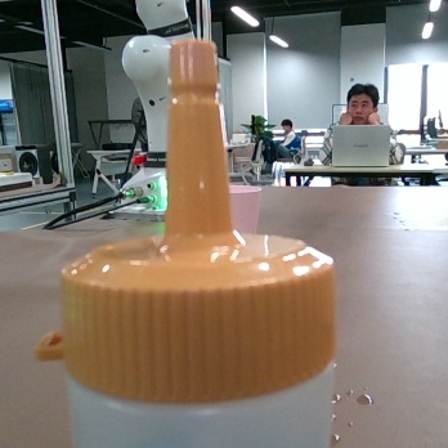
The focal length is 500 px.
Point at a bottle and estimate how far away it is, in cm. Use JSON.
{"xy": [198, 370], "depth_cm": 7.7}
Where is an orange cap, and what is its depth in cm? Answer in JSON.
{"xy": [187, 316], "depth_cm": 7.6}
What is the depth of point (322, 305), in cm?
9.0
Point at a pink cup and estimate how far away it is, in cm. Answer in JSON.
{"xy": [245, 197], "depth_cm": 56.8}
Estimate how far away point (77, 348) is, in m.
0.084
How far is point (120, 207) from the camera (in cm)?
115.0
